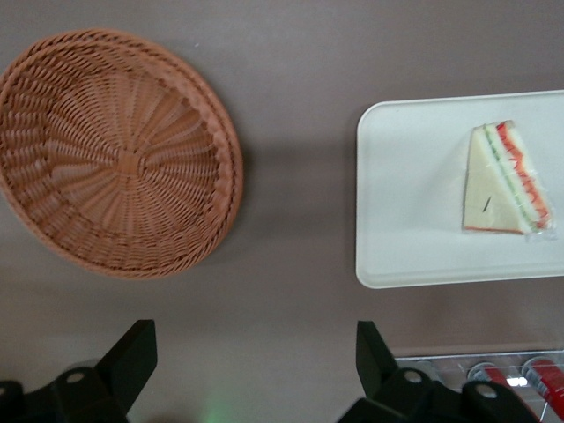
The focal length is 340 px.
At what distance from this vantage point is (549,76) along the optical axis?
41.6 centimetres

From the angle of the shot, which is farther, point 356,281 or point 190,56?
point 356,281

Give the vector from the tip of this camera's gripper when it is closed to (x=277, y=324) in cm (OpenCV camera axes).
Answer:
(0.1, 12.1, 38.2)

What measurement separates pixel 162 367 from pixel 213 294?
0.571 ft

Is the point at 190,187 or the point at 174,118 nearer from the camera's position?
the point at 174,118

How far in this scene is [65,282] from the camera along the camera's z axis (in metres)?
0.513

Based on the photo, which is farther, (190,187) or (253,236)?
(253,236)

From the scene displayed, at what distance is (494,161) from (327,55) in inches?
9.54

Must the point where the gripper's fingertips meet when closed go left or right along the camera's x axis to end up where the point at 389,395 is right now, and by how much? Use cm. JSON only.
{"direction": "right", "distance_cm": 4.1}

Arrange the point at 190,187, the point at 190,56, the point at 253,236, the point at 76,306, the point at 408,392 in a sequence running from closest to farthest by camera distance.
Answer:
the point at 408,392 → the point at 190,56 → the point at 190,187 → the point at 253,236 → the point at 76,306

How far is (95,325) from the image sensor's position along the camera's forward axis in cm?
54.3

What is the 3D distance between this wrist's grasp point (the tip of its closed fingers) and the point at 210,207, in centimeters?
30.5

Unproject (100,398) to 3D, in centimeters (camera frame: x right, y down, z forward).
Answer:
(-4.9, 4.9, 9.0)

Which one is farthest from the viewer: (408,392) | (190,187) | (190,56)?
(190,187)

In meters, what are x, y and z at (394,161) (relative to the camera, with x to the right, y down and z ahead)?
(0.145, -0.072, 0.451)

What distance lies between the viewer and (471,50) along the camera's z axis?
40.5cm

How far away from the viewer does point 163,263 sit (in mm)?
449

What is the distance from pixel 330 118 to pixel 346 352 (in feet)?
1.240

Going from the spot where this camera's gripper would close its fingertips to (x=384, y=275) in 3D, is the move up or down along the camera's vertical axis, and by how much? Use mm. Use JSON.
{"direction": "down", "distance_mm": 37}

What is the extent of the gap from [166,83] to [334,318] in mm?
411

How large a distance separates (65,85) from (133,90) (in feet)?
0.255

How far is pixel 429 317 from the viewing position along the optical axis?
545mm

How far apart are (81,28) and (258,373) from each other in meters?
0.554

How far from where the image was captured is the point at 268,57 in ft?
1.327

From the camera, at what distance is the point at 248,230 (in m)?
0.485

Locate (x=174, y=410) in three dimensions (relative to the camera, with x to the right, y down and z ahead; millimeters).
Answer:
(-199, 350, 612)

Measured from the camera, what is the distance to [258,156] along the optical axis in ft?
1.464
